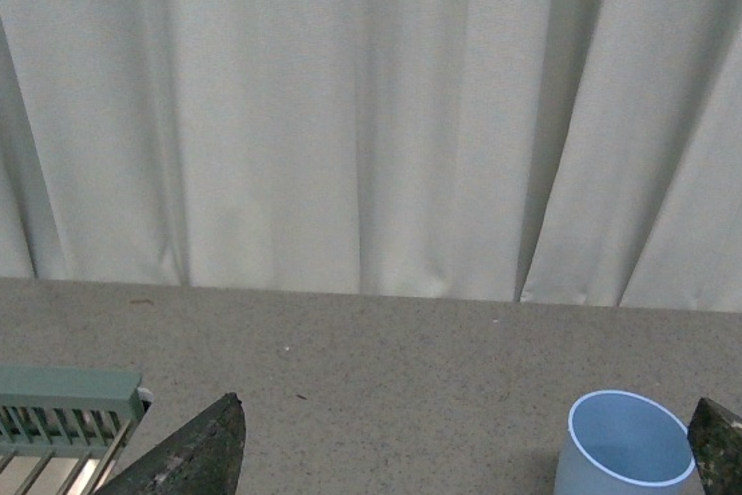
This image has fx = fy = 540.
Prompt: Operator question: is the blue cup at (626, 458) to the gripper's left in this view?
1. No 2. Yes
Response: 1

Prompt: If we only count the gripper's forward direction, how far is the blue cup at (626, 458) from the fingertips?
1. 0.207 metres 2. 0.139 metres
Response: 1

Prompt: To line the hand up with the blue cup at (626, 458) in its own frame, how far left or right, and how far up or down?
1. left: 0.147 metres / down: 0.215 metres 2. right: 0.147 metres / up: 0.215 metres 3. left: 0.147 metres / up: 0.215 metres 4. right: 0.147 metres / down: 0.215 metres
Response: 4

